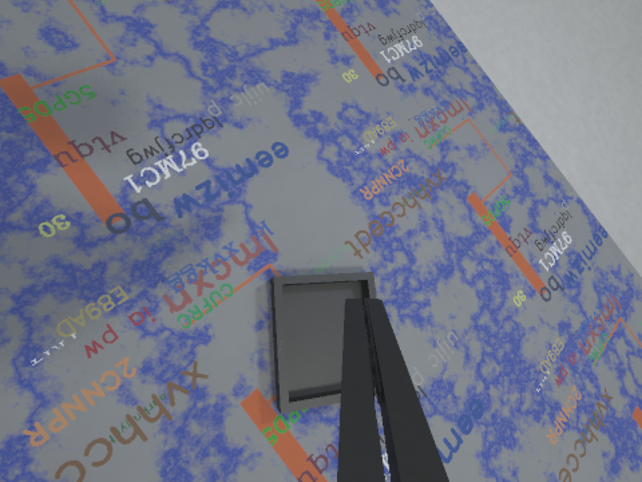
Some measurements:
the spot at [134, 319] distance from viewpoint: 21.8 centimetres.
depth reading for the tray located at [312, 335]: 24.9 centimetres.
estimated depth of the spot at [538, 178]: 38.0 centimetres.
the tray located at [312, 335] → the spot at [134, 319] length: 12.7 centimetres.
